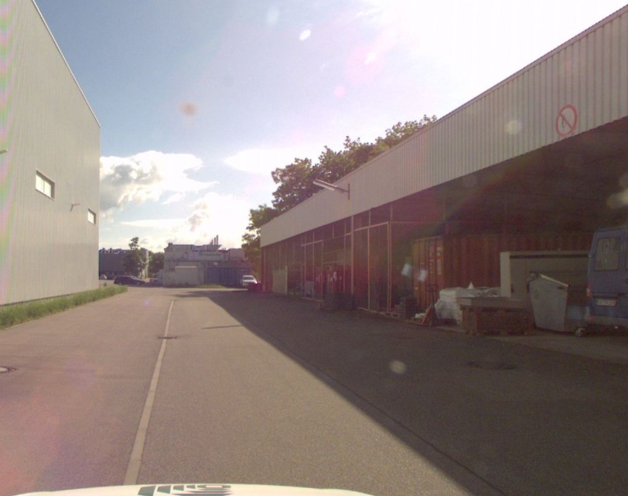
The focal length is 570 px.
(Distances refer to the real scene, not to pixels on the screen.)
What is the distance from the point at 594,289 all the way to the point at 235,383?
8.21 m

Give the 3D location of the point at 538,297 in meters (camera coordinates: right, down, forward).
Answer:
(5.07, 1.21, 15.34)

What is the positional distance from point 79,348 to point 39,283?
58.4 feet

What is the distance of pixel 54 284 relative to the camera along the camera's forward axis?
29778 millimetres

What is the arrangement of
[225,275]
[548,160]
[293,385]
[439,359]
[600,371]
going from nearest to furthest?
[293,385] → [600,371] → [439,359] → [548,160] → [225,275]

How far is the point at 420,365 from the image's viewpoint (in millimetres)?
9579

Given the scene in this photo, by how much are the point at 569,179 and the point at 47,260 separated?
23.9 m

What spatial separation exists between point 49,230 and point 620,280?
25738 mm

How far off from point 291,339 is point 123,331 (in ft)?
16.4

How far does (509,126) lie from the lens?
13679 mm

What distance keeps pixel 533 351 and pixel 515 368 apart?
226cm

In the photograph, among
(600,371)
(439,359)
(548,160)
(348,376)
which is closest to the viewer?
(348,376)

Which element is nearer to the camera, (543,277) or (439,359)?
(439,359)

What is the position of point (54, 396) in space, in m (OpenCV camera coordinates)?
(-3.22, 1.82, 6.45)

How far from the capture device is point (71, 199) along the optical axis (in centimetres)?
3456

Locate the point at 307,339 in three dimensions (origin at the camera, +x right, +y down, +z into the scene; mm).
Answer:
(-284, 2081, 13316)

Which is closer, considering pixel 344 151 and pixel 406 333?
pixel 406 333

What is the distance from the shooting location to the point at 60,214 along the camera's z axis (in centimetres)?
3116

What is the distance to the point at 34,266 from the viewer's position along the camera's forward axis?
25.6 meters

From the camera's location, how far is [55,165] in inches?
1186

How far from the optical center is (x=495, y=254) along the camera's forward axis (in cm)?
1883

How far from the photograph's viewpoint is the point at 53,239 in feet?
97.0

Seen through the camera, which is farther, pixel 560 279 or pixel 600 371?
pixel 560 279
